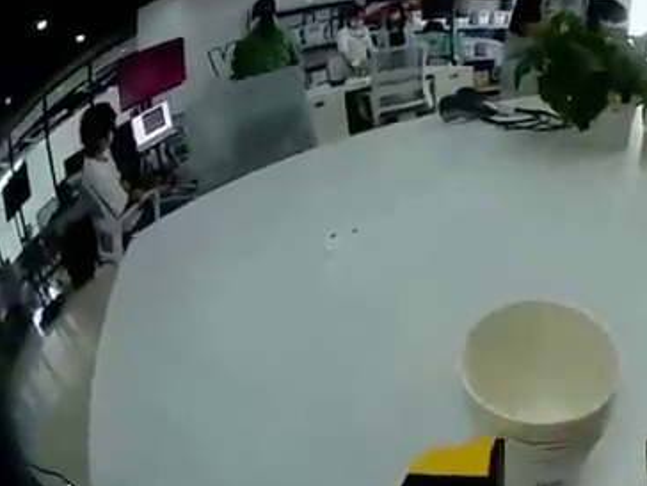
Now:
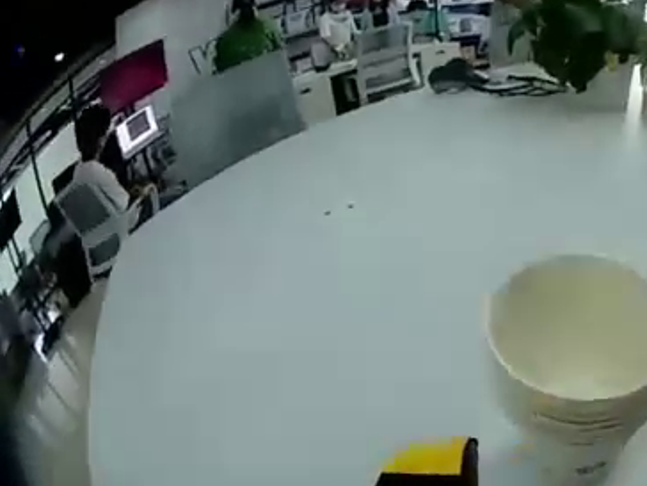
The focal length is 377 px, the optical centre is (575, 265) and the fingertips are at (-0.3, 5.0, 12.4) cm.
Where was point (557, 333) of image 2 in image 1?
[520, 366]
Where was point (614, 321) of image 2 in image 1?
[571, 358]
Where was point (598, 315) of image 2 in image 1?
[558, 353]
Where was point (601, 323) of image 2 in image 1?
[560, 359]
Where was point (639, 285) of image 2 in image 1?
[590, 328]
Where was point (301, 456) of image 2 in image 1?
[298, 466]
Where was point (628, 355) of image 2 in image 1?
[576, 387]
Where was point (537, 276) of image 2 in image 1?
[505, 319]
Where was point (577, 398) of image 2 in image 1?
[532, 423]
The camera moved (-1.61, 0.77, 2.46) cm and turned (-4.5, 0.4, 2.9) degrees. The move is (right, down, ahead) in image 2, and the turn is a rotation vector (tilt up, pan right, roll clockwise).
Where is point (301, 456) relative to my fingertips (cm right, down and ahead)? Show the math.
In image 1: (298, 466)
Lens distortion: too large to triangulate
Depth ≈ 18.0 cm
Right of the camera ≈ -18.7 cm
Down from the camera ≈ 13.0 cm
From the fingertips = (right, down, depth) - fingertips = (-18.7, 13.0, 18.0) - (-0.3, 5.0, 12.4) = (-18.4, 8.0, 5.6) cm
Between the fingers? no
